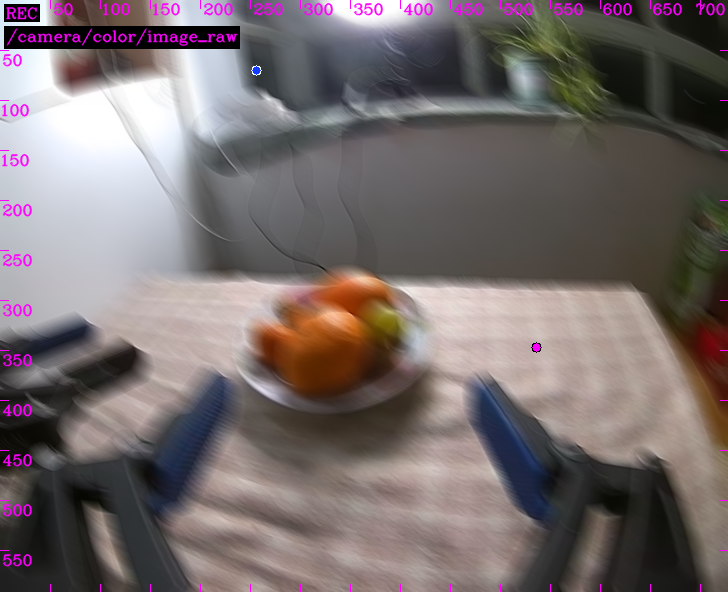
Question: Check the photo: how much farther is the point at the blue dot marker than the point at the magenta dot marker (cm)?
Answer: approx. 69cm

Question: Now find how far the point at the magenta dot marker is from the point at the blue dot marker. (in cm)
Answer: approx. 125cm

